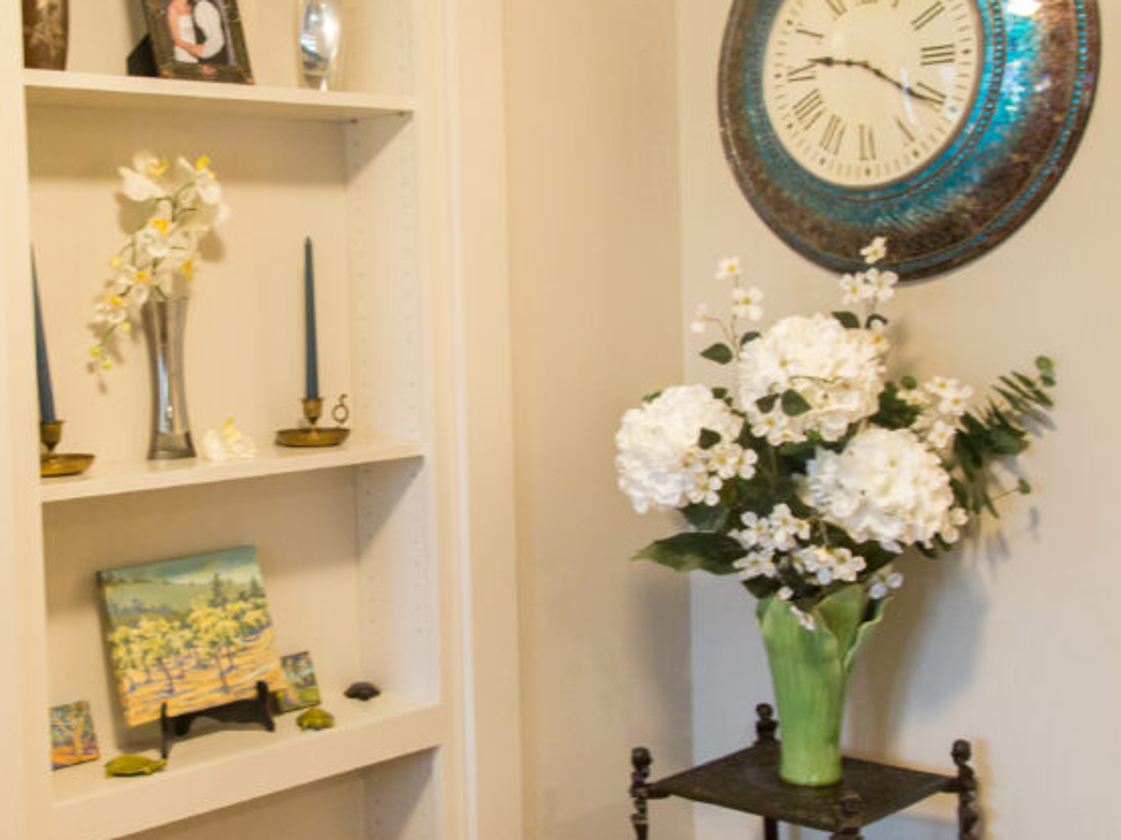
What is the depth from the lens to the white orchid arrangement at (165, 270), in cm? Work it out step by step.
Opposite edges: (145, 154), (100, 382)
True size across the view ~ 30.8 cm
Size in pixels = sqrt((145 - 100)**2 + (382 - 154)**2) = 232 px
Focal length ~ 1650 px
Depth = focal length * true size / size in pixels = 1650 * 30.8 / 232 = 219.1 cm
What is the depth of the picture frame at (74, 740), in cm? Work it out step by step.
Opposite edges: (74, 701), (74, 768)
True size across the view ~ 8.8 cm
Size in pixels = 768 - 701 = 67 px
Depth = focal length * true size / size in pixels = 1650 * 8.8 / 67 = 216.7 cm
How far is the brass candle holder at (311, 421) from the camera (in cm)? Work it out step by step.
Opposite edges: (275, 435), (350, 434)
True size across the view ~ 10.6 cm
Size in pixels = sqrt((350 - 275)**2 + (435 - 434)**2) = 75 px
Depth = focal length * true size / size in pixels = 1650 * 10.6 / 75 = 233.2 cm
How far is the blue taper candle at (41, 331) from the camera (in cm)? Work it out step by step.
Opposite edges: (34, 260), (48, 424)
True size across the view ~ 20.7 cm
Size in pixels = sqrt((48 - 34)**2 + (424 - 260)**2) = 165 px
Depth = focal length * true size / size in pixels = 1650 * 20.7 / 165 = 207.0 cm
